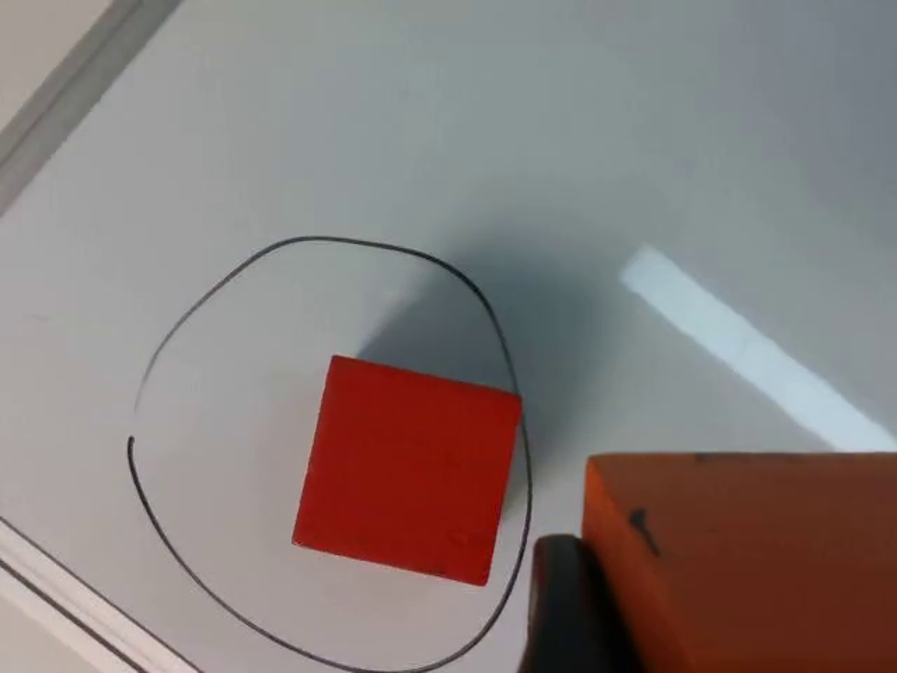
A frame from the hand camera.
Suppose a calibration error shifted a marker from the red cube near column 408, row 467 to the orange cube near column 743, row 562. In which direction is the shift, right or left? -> right
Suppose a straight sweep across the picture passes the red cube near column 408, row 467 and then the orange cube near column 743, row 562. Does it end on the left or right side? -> right
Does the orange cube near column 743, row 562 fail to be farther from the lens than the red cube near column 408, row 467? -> yes
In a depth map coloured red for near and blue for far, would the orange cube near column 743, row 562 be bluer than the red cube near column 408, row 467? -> no
